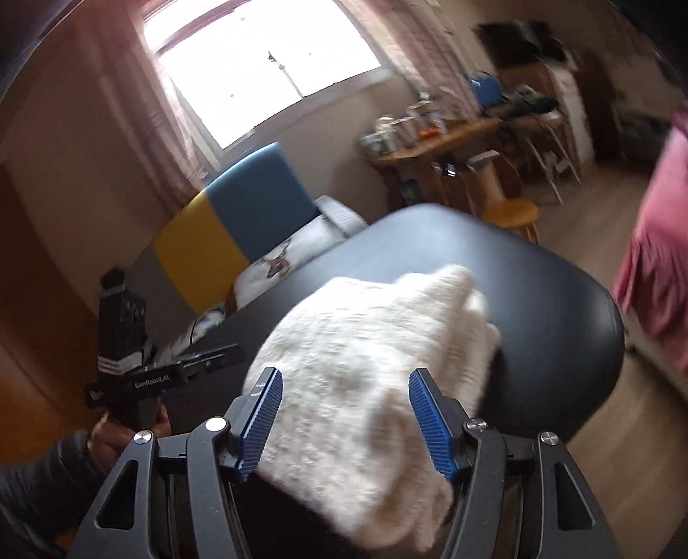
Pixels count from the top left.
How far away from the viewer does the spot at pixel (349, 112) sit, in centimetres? 111.5 cm
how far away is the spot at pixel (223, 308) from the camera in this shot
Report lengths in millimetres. 1110 mm
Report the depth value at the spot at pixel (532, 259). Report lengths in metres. 0.273 m
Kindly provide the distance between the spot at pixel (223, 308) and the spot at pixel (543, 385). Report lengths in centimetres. 117.6 cm
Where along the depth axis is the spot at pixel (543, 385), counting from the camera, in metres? 0.173 m
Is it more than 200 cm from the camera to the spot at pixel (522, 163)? no
